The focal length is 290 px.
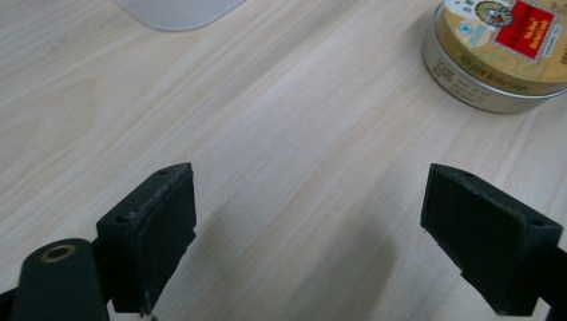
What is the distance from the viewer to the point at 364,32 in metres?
0.160

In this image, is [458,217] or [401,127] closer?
[458,217]

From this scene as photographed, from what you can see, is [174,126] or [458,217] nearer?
[458,217]

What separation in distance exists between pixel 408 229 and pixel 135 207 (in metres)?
0.100

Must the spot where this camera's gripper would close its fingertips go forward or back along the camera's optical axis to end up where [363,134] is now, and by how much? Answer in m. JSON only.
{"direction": "forward", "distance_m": 0.020}

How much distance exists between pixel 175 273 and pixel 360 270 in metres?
0.069

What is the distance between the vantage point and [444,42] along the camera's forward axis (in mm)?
133

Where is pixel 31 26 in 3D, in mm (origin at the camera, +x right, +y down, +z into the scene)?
(-133, -71, 152)

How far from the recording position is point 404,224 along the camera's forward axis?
0.385 feet

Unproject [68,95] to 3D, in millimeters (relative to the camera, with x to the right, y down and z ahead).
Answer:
(-101, -31, 136)

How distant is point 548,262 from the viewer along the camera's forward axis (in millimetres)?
61

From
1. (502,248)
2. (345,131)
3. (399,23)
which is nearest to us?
(502,248)

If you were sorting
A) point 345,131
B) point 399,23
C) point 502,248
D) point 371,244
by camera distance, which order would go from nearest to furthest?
point 502,248
point 371,244
point 345,131
point 399,23

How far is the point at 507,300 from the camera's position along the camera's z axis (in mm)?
65

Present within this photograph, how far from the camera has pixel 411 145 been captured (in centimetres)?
13.2

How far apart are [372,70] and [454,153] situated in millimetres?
57

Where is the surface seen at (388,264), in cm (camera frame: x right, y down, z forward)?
(4.0, 4.0, 11.1)

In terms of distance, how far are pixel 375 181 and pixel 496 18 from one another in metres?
0.098

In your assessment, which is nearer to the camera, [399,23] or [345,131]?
[345,131]

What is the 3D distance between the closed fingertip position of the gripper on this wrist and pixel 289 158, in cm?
1.8

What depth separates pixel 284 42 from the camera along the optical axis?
15.5 cm

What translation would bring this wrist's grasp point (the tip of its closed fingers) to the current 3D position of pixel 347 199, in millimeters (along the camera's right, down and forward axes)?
(17, 9, 7)

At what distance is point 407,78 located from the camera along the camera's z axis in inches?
5.83

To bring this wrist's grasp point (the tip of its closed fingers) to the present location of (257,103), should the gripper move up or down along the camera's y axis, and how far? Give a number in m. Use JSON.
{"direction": "up", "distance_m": 0.035}

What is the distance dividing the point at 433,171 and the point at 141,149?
0.115 m

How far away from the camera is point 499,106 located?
0.135 meters

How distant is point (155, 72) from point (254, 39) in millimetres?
54
